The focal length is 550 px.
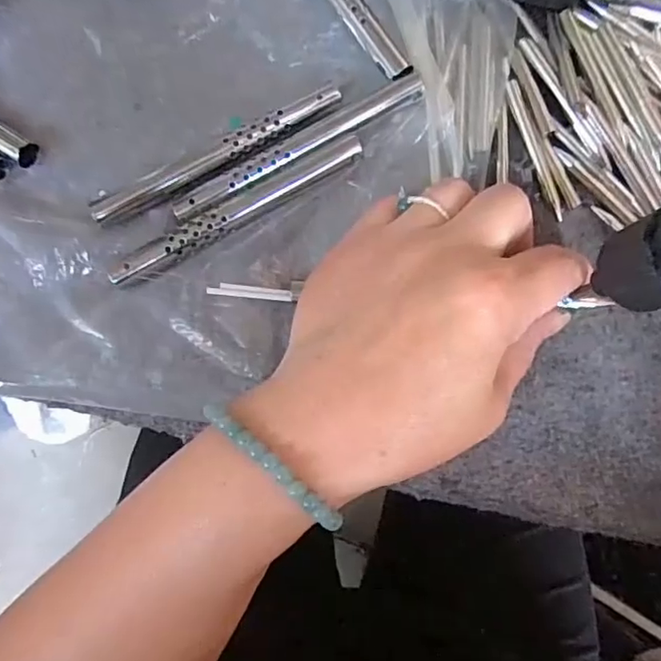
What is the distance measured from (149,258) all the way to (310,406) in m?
0.093

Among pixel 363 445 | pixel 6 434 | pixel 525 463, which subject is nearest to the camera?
pixel 363 445

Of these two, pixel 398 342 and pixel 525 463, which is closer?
pixel 398 342

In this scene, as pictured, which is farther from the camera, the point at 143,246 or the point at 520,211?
the point at 143,246

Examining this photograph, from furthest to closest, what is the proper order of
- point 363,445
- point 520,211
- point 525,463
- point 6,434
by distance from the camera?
point 6,434
point 525,463
point 520,211
point 363,445

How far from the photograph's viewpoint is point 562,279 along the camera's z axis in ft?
0.589

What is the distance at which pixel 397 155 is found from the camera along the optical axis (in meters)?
0.221

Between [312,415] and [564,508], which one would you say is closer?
[312,415]

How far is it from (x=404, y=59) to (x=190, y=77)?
0.294 ft

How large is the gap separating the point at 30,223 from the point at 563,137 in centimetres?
21.8

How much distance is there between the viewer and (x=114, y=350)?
0.214 meters

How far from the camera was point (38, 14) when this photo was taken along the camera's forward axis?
0.758 ft

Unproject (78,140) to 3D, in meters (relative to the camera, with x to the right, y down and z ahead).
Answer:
(-0.104, -0.078, 0.226)

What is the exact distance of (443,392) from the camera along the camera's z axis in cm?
16.3

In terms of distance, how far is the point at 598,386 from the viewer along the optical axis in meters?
0.221

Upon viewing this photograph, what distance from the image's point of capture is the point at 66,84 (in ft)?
0.746

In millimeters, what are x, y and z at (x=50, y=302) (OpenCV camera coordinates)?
(-112, -11, 220)

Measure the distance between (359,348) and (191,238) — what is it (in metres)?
0.085

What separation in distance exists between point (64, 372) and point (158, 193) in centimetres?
8.0

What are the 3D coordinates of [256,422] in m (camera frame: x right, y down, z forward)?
(-0.023, 0.028, 0.170)

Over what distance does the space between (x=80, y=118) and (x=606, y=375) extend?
0.240m

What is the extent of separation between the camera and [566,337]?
0.222 meters

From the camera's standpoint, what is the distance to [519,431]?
217 mm
